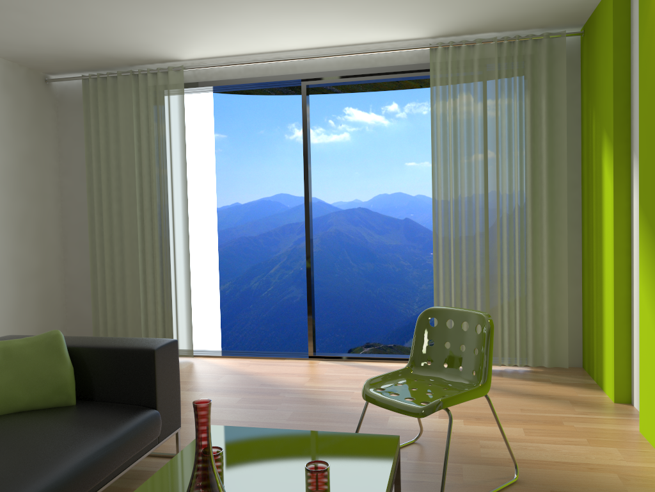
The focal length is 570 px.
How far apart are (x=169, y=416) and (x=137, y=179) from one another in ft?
9.36

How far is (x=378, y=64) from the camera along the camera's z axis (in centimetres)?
473

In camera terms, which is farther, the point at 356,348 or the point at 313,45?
the point at 356,348

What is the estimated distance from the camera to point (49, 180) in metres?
5.29

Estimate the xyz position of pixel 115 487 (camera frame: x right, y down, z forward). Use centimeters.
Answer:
(-98, 112, 263)

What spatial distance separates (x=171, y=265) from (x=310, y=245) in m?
1.27

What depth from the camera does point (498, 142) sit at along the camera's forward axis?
4.46 meters

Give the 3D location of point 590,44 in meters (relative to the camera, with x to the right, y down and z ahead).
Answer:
(1.90, -1.46, 4.11)

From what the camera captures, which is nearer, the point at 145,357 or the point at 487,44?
the point at 145,357

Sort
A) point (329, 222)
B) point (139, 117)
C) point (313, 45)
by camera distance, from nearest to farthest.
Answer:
1. point (313, 45)
2. point (139, 117)
3. point (329, 222)

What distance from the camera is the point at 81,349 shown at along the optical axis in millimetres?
2796

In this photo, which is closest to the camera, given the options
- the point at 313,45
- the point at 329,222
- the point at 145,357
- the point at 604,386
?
the point at 145,357

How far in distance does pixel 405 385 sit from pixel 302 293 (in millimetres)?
8513

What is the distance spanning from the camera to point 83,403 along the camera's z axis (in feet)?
8.83

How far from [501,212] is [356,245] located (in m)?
6.65

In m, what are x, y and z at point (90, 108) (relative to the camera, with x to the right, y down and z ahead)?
(-2.15, -1.25, 5.16)

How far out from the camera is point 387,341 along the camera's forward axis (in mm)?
11082

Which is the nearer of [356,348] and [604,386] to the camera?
[604,386]

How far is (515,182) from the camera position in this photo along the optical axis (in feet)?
14.5

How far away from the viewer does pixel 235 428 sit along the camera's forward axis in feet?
7.81

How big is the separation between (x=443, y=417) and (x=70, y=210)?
397 cm

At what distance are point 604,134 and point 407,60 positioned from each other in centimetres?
170

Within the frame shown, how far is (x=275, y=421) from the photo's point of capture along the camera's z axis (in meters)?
3.46
